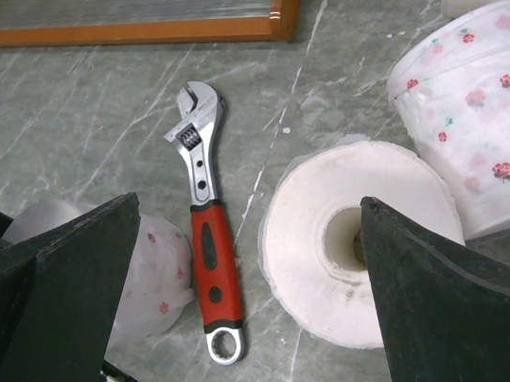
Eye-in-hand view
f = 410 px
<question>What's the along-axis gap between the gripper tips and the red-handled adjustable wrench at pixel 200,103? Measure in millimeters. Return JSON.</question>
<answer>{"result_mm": 208}</answer>
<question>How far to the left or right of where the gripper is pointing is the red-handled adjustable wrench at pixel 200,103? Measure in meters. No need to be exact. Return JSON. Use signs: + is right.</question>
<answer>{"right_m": -0.05}</answer>
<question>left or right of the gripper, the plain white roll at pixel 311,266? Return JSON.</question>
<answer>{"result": "right"}</answer>
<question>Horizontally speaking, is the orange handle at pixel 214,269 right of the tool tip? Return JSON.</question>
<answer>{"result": false}</answer>
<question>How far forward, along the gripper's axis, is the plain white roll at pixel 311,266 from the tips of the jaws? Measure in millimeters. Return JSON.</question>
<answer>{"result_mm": 19}</answer>
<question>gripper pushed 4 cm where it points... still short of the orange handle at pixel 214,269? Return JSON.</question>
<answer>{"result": true}</answer>
